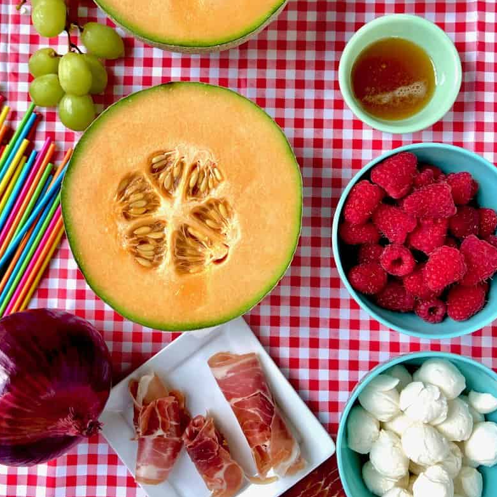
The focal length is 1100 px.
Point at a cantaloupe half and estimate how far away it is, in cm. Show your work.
Position in the image: (182, 205)
Edge pixels: (158, 328), (207, 85)
Size in the image = √((207 − 158)² + (328 − 85)²) = 248 px
Actual size ≈ 13.9 cm
Distance = focal length × actual size / size in the image = 1100 × 13.9 / 248 = 61.7 cm
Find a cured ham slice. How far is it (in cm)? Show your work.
Position in the image: (257, 414)
Edge pixels: (226, 352), (287, 473)
Size in the image = √((287 − 226)² + (473 − 352)²) = 136 px
Actual size ≈ 8.4 cm
Distance = focal length × actual size / size in the image = 1100 × 8.4 / 136 = 67.9 cm
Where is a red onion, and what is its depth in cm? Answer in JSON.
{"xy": [32, 386], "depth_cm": 64.6}
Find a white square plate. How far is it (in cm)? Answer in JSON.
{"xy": [202, 399], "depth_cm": 71.7}
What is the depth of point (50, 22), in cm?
68.0
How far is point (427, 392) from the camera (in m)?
0.659
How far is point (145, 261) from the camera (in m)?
0.628
